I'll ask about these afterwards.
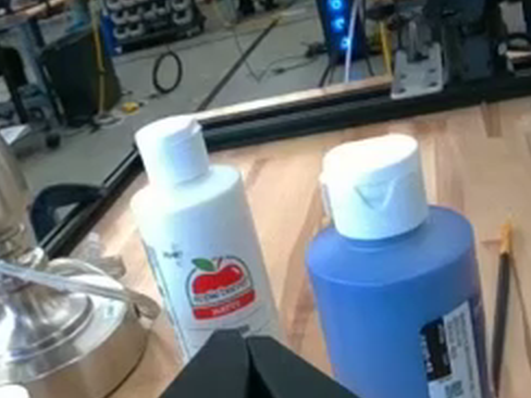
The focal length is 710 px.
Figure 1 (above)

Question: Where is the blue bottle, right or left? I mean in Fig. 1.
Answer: right

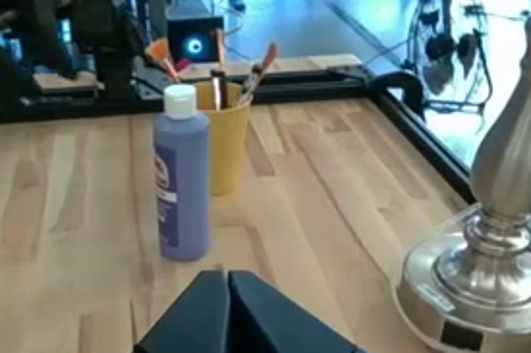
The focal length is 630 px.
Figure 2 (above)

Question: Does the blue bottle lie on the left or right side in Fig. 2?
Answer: left

